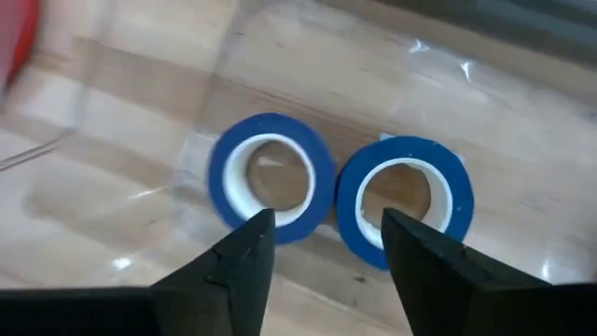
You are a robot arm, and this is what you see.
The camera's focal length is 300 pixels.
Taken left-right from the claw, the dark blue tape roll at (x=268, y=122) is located 0.03 m left.
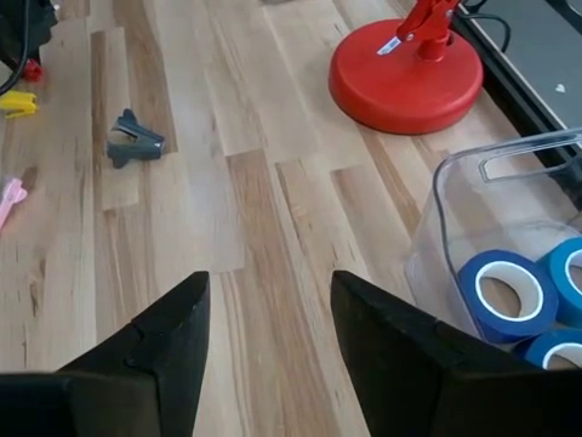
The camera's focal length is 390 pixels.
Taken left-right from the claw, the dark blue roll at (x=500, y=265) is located 0.18 m right.
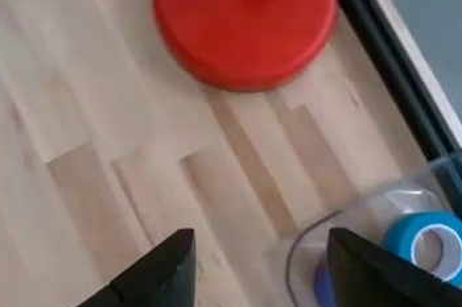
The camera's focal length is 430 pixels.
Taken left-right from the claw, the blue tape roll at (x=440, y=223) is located 0.15 m right.
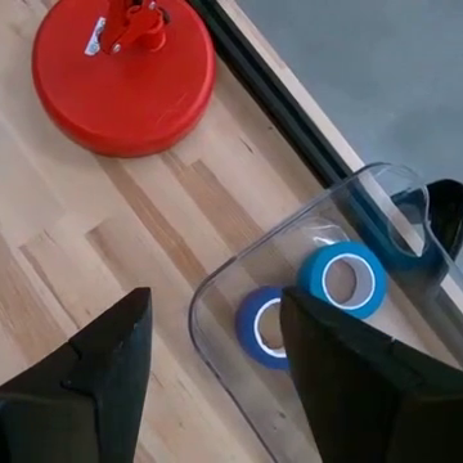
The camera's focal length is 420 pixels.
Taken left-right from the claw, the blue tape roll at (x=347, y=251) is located 0.12 m right.
